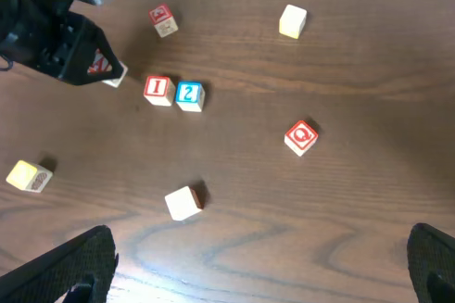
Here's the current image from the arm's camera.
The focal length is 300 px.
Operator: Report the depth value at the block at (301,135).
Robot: 37.3 cm
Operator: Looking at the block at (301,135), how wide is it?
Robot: 3.6 cm
